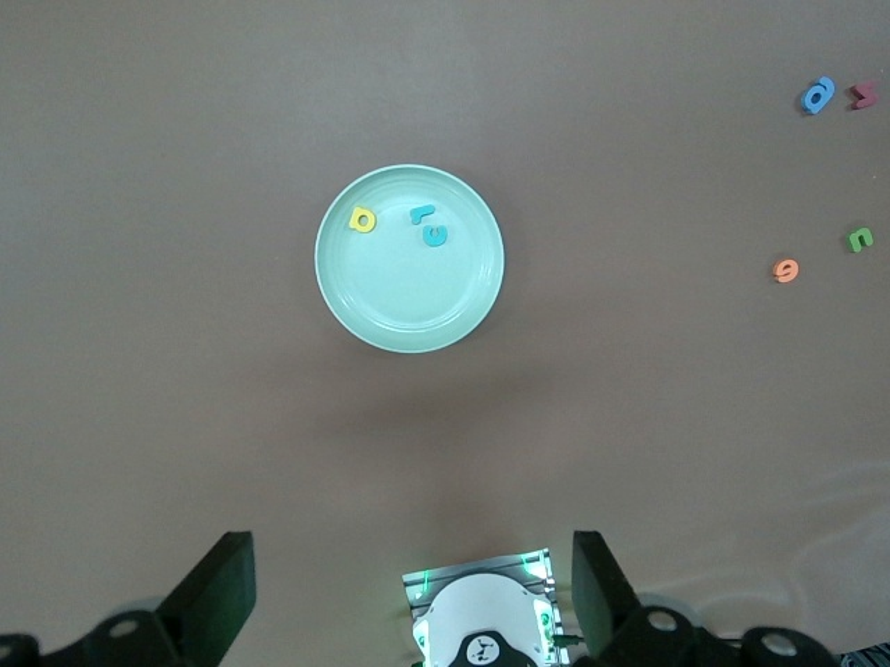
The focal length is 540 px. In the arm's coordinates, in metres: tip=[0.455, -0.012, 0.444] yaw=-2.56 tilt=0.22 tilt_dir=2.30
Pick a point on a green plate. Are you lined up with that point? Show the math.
Green plate: at (409, 284)
Going straight down, the gripper lands at: (425, 272)
Gap right in the picture ~ -0.018 m
Gap up in the picture ~ -0.012 m
Picture right, in the arm's axes = (cos(yaw), sin(yaw)) = (cos(-2.56), sin(-2.56)) = (-0.836, -0.549)
Picture up, in the arm's axes = (-sin(yaw), cos(yaw)) = (0.549, -0.836)
Move = gap right * picture right + gap up * picture up = -0.018 * (-0.836, -0.549) + (-0.012) * (0.549, -0.836) = (0.008, 0.020) m
Target = tip + move = (0.455, -0.012) + (0.008, 0.020) = (0.463, 0.008) m
Length of the move = sqrt(0.008**2 + 0.020**2) = 0.022 m
Lined up (within 0.02 m)? 0.022 >= 0.02, so no
